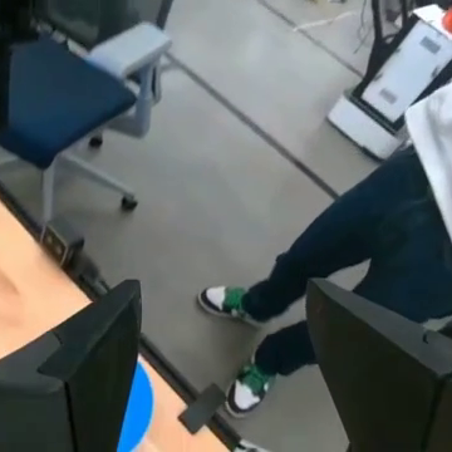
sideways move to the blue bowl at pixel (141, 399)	6.1cm to the left
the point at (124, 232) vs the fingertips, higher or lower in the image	higher
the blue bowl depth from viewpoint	40.9cm
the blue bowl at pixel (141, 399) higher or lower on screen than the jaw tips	lower
